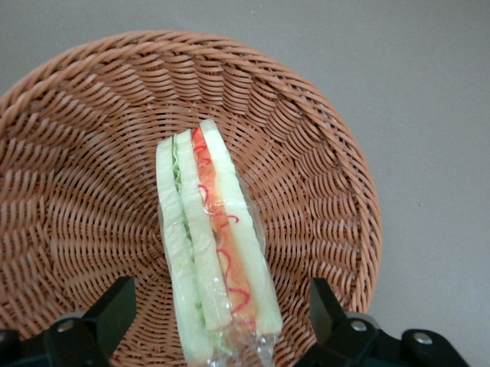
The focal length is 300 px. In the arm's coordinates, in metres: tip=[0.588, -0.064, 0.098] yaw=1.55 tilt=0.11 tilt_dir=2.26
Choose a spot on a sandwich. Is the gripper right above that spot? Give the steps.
Sandwich: at (215, 252)
Spot straight below the gripper: (225, 282)
Gap right in the image: about -0.004 m
Gap up in the image: about 0.021 m
Image right, in the arm's axes = (cos(yaw), sin(yaw)) = (cos(1.55), sin(1.55)) = (0.021, 1.000)
Image up, in the arm's axes = (-sin(yaw), cos(yaw)) = (-1.000, 0.021)
Move = gap right * image right + gap up * image up = -0.004 * (0.021, 1.000) + 0.021 * (-1.000, 0.021) = (-0.021, -0.004) m
New position = tip + move = (0.588, -0.064) + (-0.021, -0.004) = (0.567, -0.068) m
Length of the move = sqrt((-0.021)^2 + (-0.004)^2) = 0.021 m
Lined up (within 0.02 m)? 0.021 >= 0.02, so no
